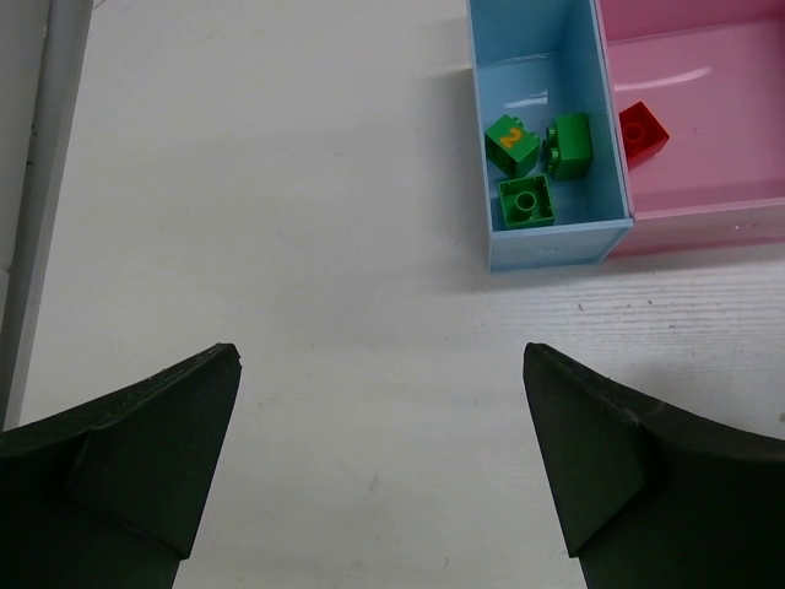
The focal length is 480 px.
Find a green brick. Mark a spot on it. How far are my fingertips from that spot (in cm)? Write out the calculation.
Where the fingertips would meet: at (377, 353), depth ≈ 14.9 cm
Green brick: at (510, 146), depth ≈ 30.9 cm
Forward = object depth − fingertip depth = 30.9 − 14.9 = 16.0 cm
Right of the fingertips ≈ 8.0 cm
Down from the fingertips ≈ -11.6 cm
Straight-line distance = √(forward² + right² + down²) = √(16.0² + 8.0² + (-11.6)²) = 21.3 cm
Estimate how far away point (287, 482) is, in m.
0.324
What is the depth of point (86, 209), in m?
0.400
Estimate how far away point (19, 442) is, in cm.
7.7
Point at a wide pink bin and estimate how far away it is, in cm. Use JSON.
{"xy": [702, 60], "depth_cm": 33.3}
